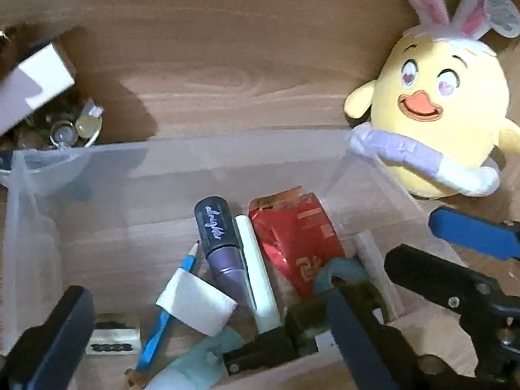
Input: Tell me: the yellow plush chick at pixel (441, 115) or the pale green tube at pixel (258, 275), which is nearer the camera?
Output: the pale green tube
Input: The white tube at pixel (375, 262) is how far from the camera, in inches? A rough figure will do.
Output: approx. 9 inches
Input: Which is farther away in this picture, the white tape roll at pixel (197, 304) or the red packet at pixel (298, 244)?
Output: the red packet
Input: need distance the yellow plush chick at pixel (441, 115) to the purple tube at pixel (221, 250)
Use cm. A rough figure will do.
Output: approx. 24 centimetres
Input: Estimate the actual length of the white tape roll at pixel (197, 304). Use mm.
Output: approx. 39 millimetres
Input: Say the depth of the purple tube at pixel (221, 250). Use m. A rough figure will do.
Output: approx. 0.24 metres
